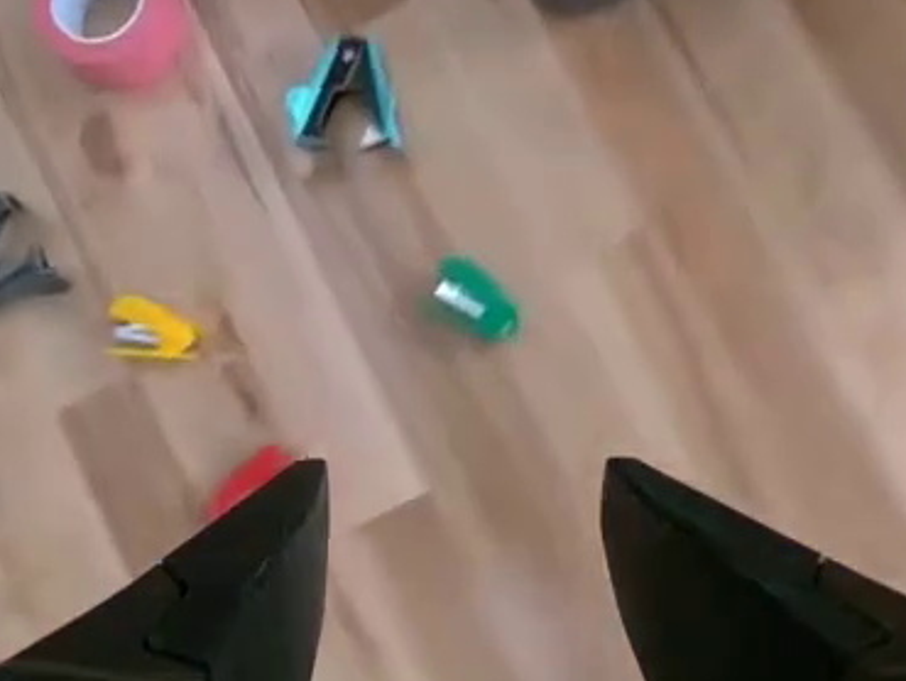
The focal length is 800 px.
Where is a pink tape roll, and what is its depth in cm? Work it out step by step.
Position in the image: (123, 60)
Edge pixels: (37, 13), (184, 13)
Size in pixels = 184 − 37 = 147 px
Real size ≈ 6.2 cm
Distance = focal length × real size ÷ size in pixels = 800 × 6.2 ÷ 147 = 33.7 cm
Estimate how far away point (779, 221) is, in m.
0.320
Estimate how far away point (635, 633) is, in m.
0.093
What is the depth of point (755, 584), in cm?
6.9
